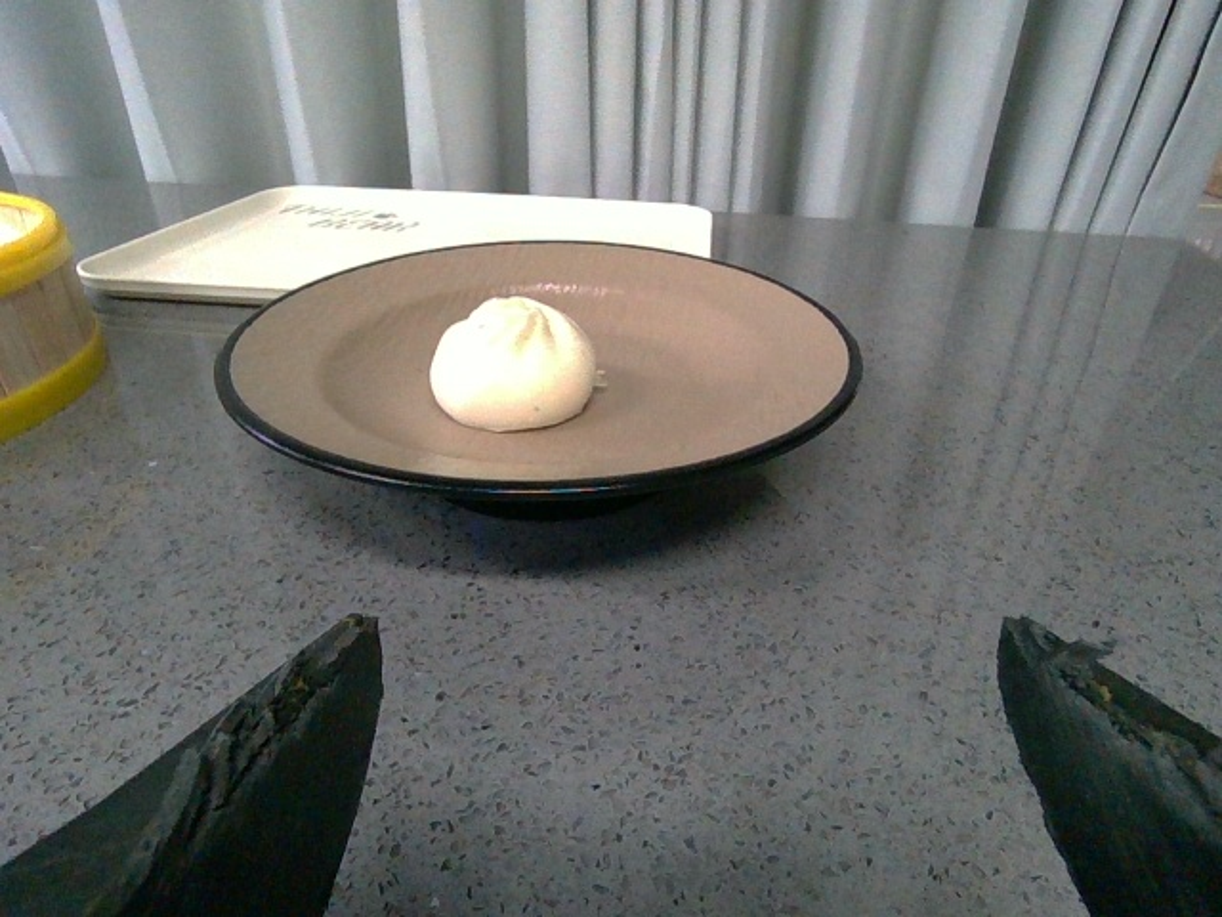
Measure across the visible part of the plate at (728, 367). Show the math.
Physical span ≈ 20.6 cm
Edges: (216, 380), (859, 364)
Span in the image = √((859 − 216)² + (380 − 364)²) = 643 px
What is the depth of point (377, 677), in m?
0.102
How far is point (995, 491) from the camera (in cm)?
27.9
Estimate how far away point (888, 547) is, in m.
0.247
